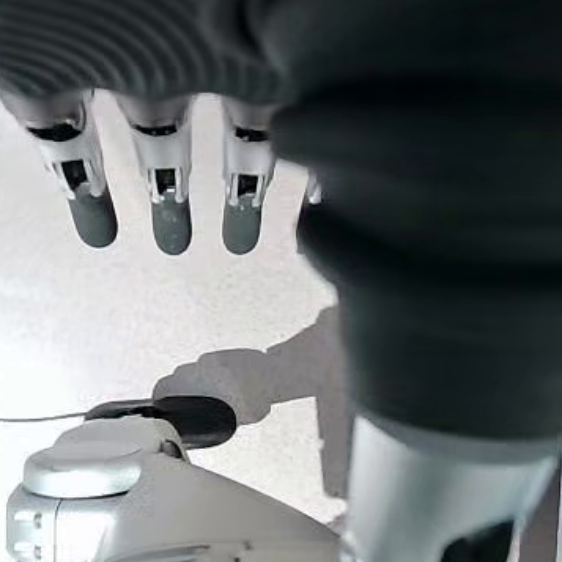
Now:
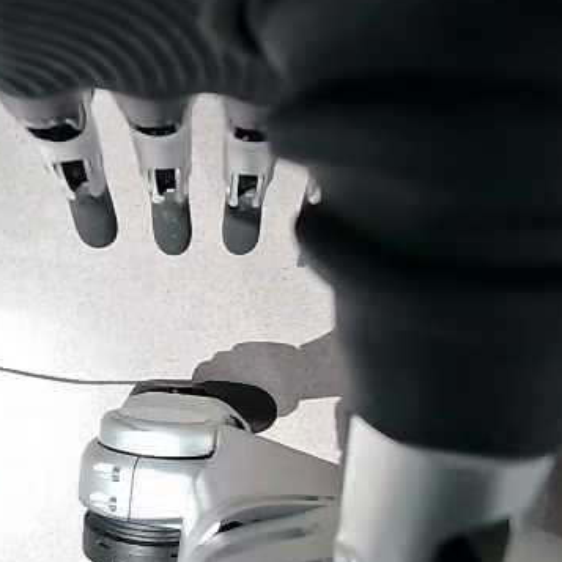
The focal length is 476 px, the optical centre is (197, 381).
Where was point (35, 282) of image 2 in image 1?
out of view
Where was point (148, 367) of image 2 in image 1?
[101, 395]
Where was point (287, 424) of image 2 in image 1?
[251, 431]
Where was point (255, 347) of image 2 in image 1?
[209, 362]
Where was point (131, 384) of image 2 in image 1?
[85, 415]
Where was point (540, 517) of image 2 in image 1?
hidden
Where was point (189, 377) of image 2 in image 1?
[144, 400]
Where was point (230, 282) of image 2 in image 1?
[176, 300]
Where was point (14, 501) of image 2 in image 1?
out of view
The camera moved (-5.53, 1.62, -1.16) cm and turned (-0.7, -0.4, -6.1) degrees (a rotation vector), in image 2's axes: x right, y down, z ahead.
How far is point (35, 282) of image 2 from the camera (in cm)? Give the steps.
Match in image 1: out of view, so can't triangulate
Depth by eye ≈ 61.4 cm
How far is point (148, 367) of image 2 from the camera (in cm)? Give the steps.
Match in image 1: (101, 395)
Lens distortion: small
With the camera's turn undone = (101, 395) rotated by (0.7, 0.4, 6.1) degrees = (104, 379)
Shift in x = 104 - 148 = -44 px
Pixels from centre = 104 - 197 = -93 px
Depth = (focal length × move right - pixels from centre × move ahead) / shift = (476 × (-5.53) - (-93) × (-1.16)) / (-44) = (-2632.28 - 107.88) / (-44) = -2740.16 / (-44) = 62.3 cm
